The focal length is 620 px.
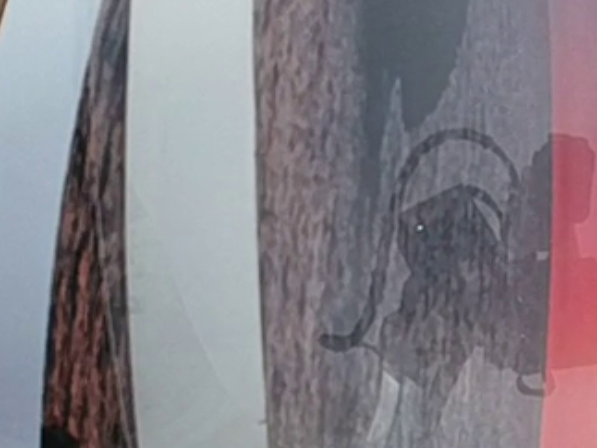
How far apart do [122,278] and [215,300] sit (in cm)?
1.7

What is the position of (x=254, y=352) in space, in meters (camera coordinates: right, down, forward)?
(-0.008, 0.023, 0.111)

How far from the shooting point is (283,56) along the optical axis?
122mm

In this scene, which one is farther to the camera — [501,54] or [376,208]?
[501,54]

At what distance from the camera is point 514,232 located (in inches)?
6.28

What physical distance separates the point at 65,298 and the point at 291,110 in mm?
57

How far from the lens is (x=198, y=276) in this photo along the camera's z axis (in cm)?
10.6

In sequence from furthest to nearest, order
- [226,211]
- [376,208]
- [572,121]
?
1. [572,121]
2. [376,208]
3. [226,211]

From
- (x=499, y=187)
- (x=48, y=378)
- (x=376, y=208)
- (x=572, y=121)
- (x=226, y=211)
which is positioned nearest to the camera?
(x=48, y=378)

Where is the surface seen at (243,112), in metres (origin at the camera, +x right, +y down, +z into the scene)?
(-0.010, -0.021, 0.115)

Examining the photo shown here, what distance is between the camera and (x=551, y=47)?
18.4 cm

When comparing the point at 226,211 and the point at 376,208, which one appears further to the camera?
the point at 376,208

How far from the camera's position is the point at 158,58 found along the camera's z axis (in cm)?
10.6

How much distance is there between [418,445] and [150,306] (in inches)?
2.76

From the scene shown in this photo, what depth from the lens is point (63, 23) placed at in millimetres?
97

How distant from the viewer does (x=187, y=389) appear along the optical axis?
0.336 ft

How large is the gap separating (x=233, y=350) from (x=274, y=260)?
0.061ft

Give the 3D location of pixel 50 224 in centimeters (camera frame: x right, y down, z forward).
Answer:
(-3.9, 0.0, 9.3)

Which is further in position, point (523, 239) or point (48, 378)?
point (523, 239)

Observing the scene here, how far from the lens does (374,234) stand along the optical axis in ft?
0.43

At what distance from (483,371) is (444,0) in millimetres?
96

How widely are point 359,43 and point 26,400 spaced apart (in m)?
0.10

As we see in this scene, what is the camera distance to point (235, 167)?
113 mm
